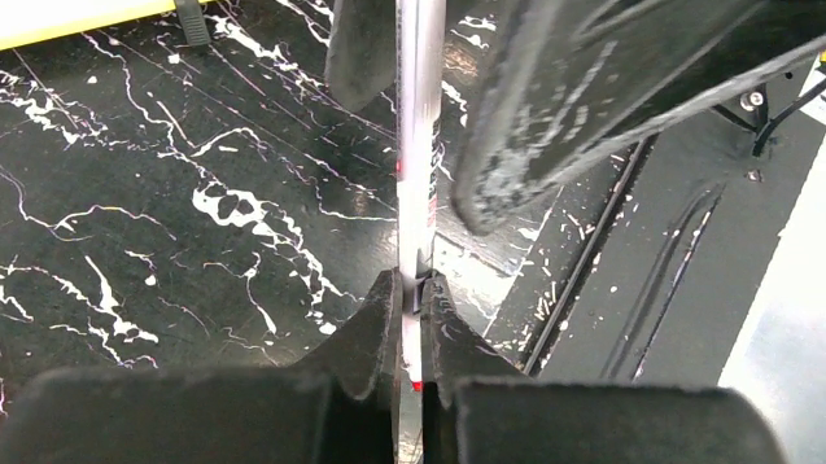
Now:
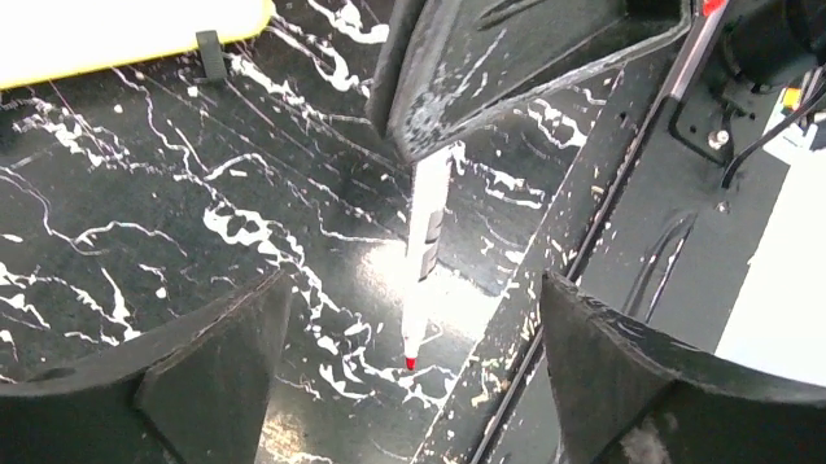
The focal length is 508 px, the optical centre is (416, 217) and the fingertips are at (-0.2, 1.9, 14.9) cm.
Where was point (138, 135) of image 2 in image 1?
[116, 109]
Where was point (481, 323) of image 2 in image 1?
[494, 304]
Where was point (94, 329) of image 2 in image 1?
[81, 321]
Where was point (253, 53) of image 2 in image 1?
[239, 14]
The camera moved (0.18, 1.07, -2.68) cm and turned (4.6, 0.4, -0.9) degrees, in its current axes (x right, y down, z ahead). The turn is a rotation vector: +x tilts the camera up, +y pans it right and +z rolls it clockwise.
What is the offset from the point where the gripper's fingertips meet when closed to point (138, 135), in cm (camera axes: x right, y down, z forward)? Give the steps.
Match in image 1: (116, 109)
Lens distortion: small
Corrected for the turn = (116, 109) rotated by (-4.6, -0.4, 0.9) degrees = (117, 146)
Shift in x = 117 - 138 = -21 px
Pixels from centre = 117 - 416 = -299 px
Depth = (focal length · move right - pixels from centre · move ahead) / shift = (508 · 0.18 - (-299) · (-2.68)) / (-21) = (91.44 - 801.32) / (-21) = -709.88 / (-21) = 33.8 cm
Right of the camera ≈ -18.8 cm
Down from the camera ≈ -5.5 cm
Offset = (right, down, depth) - fingertips = (-18.8, -5.5, 33.8) - (-0.2, 1.9, 14.9) = (-18.6, -7.4, 18.9) cm
Would the fingertips close on that exact spot? no
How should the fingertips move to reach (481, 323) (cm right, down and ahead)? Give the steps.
Match in image 1: (494, 304)
Lens distortion: small
Corrected for the turn = (494, 304) rotated by (-4.6, -0.4, 0.9) degrees = (490, 348)
Shift in y = 348 - 323 = 25 px
Pixels from centre = 348 - 217 = 131 px
Depth = (focal length · move down - pixels from centre · move ahead) / shift = (508 · 1.07 - 131 · (-2.68)) / 25 = (543.56 - (-351.08)) / 25 = 894.64 / 25 = 35.8 cm
Right of the camera = (x - centre x) · depth / focal length = (481 - 416) · 35.8 / 508 = 4.6 cm
Down from the camera = (y - centre y) · depth / focal length = (323 - 217) · 35.8 / 508 = 7.5 cm
Offset = (right, down, depth) - fingertips = (4.6, 7.5, 35.8) - (-0.2, 1.9, 14.9) = (4.8, 5.6, 20.9) cm
Would the fingertips close on that exact spot? no
